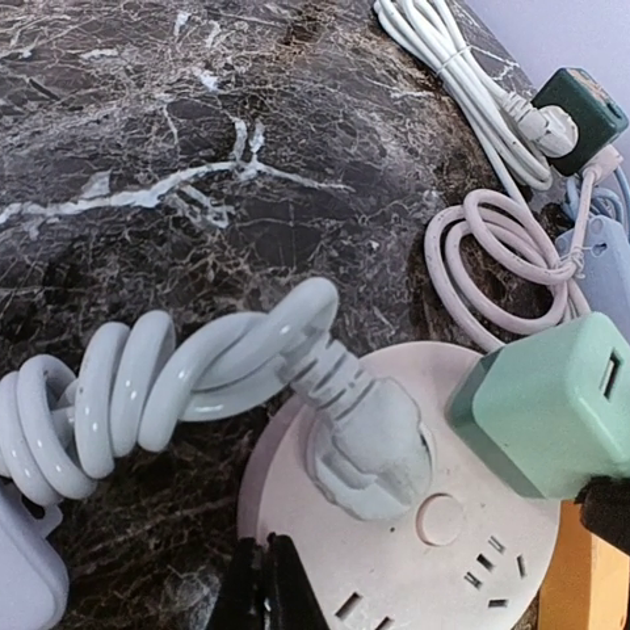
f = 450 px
Input: The socket seen at (406, 578) closer than 20mm to the fingertips? Write 1 for yes and 0 for no.
Output: 0
Input: Am I, at my fingertips, closer than 680mm to the dark green adaptor seen at (579, 117)? Write 1 for yes and 0 for no.
Output: 1
Input: left or right to line up w/ the white plug seen at (373, 448)?
Output: right
Input: quick one: wrist camera frame, up or down for the fingers to point at the white plug seen at (373, 448)
Output: up
Input: The white plug seen at (373, 448) — how far ahead of the fingertips along the approach axis (mm)? Number only.
Output: 6
